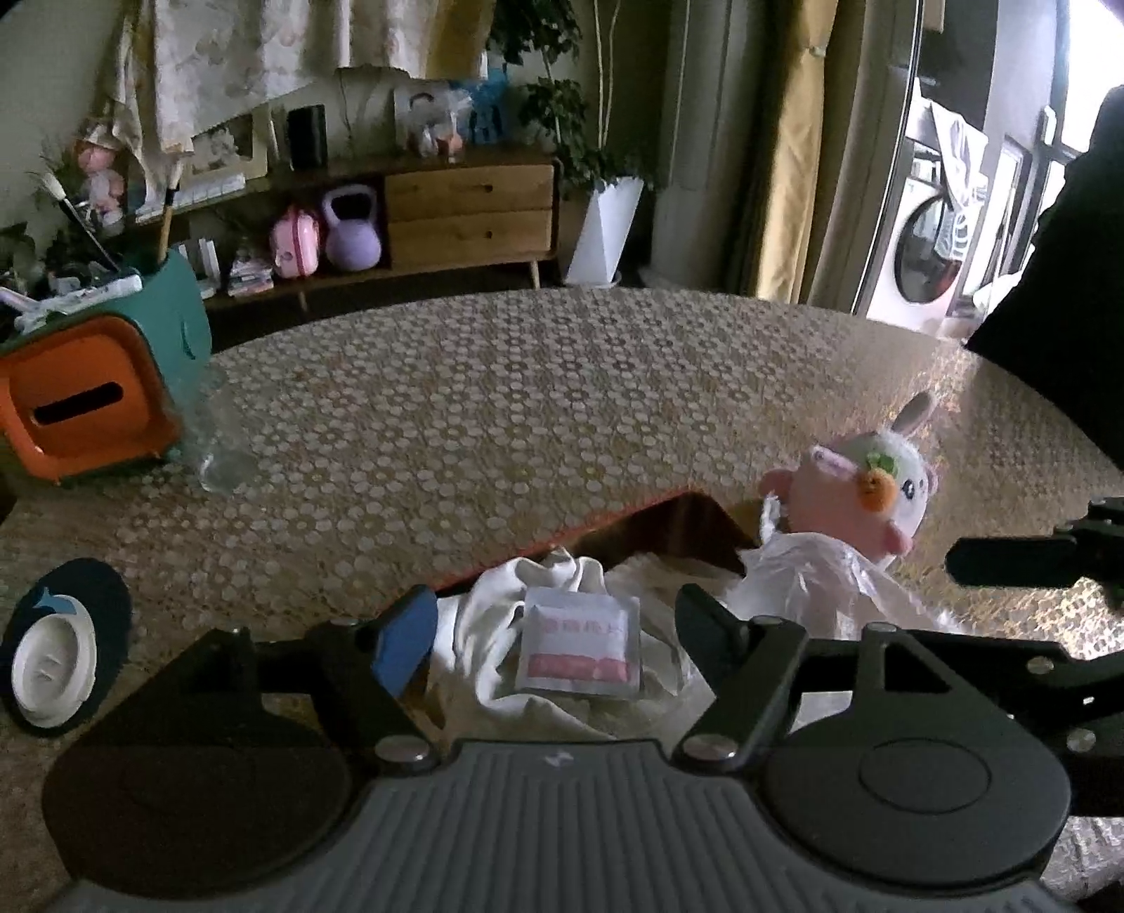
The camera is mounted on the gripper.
Prompt: Do you think the small white packet is narrow enough for the gripper fingers if they open to 3cm?
A: Yes
B: No
Response: B

Prompt: Toward the small white packet at (579, 645), how far does the white cloth at (474, 699) need to go in each camera direction: left/right, up/down, forward/back?
A: 3.9cm to the right / 1.5cm up / 1.9cm forward
B: 3.9cm to the left / 1.5cm up / 1.9cm forward
Response: A

